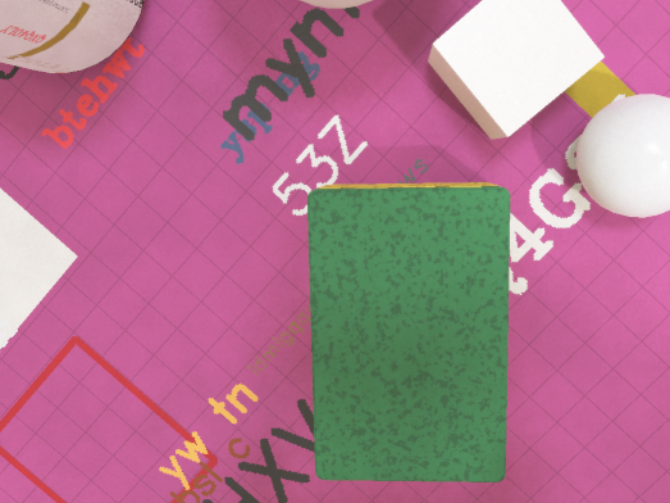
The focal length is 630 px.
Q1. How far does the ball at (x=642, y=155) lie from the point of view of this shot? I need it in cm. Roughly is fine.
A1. 20

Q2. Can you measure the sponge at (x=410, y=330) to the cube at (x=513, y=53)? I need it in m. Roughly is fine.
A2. 0.10

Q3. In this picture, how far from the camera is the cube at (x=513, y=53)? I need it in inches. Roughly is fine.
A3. 8

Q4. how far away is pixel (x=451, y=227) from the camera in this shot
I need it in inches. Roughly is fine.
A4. 8

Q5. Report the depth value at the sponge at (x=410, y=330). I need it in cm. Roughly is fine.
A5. 22

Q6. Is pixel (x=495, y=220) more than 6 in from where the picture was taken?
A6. yes

